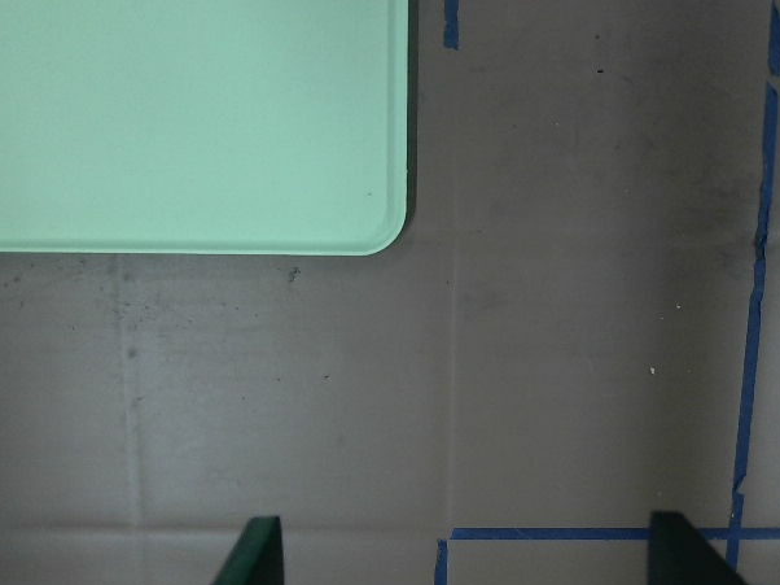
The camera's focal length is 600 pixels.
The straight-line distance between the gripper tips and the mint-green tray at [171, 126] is 382 millimeters.
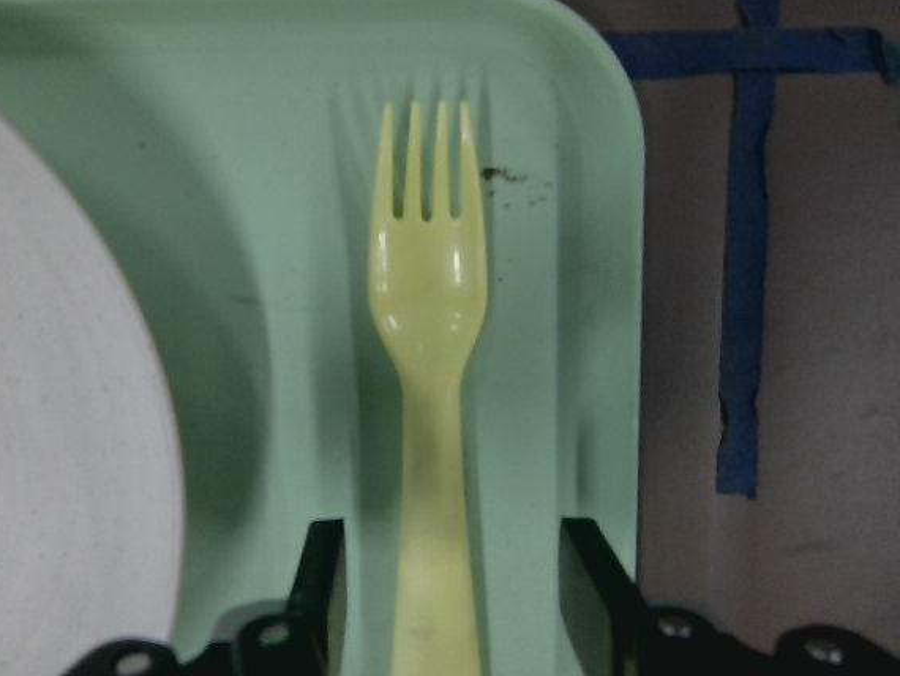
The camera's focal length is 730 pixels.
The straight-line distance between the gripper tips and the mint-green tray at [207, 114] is 110 millimeters.
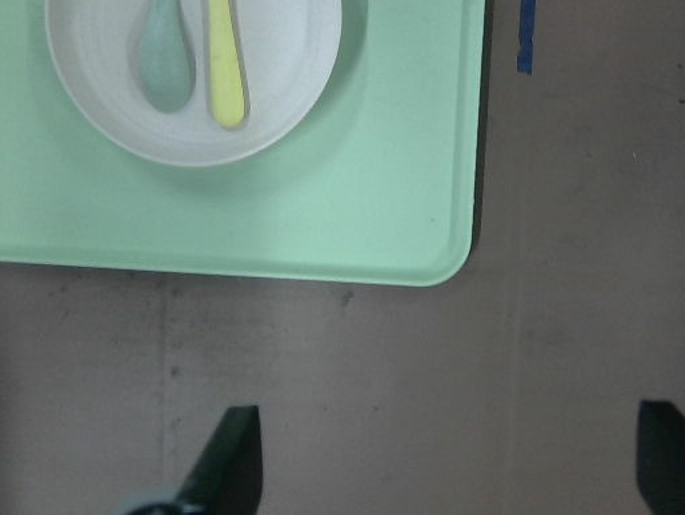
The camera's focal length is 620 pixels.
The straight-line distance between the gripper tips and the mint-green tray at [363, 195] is 282 millimeters.
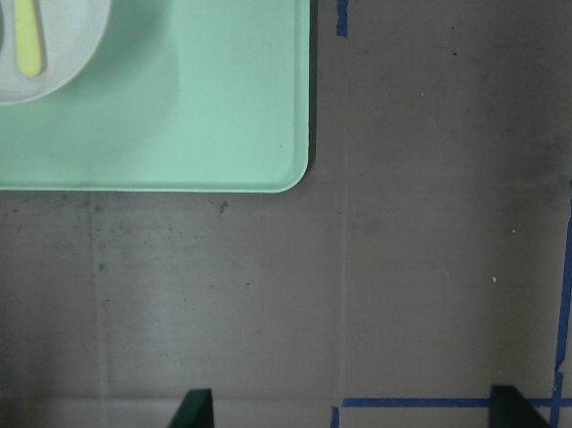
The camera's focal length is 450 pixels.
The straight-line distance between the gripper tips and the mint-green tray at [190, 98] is 358 millimeters.
